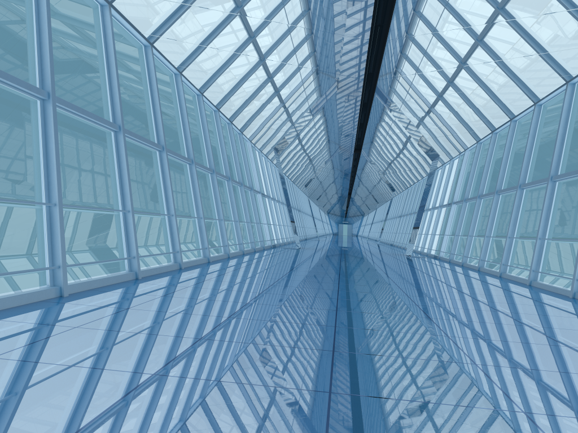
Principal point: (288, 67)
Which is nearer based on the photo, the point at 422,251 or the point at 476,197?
the point at 476,197

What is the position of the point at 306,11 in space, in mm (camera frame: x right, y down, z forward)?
(242, -791, 6719)

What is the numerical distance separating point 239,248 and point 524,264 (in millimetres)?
18397

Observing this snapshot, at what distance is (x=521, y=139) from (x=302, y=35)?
28.3m

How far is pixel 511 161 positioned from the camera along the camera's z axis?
30.3 meters

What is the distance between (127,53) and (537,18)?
35.4 meters

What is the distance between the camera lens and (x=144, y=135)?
104ft

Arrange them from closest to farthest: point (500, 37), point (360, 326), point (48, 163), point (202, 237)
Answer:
1. point (360, 326)
2. point (48, 163)
3. point (500, 37)
4. point (202, 237)

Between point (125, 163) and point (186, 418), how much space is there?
229 inches

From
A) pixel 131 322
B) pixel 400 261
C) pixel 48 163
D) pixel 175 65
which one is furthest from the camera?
pixel 400 261

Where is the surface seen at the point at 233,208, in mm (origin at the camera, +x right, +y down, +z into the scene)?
(-1729, 4439, 15012)

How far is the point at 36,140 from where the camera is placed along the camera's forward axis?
122 ft

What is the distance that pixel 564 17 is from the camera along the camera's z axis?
7183 mm

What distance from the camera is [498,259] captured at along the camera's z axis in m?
26.0

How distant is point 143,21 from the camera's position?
9047mm

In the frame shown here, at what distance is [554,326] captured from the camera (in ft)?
17.0

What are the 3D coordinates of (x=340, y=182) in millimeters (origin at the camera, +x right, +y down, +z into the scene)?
(3184, 7190, 29792)

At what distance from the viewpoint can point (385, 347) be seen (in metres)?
3.74

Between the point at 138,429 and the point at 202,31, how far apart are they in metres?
7.12

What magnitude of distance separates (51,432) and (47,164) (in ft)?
13.7

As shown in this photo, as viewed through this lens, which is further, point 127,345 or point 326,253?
point 326,253

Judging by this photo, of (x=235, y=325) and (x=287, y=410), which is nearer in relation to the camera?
(x=287, y=410)

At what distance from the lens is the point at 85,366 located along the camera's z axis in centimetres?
280
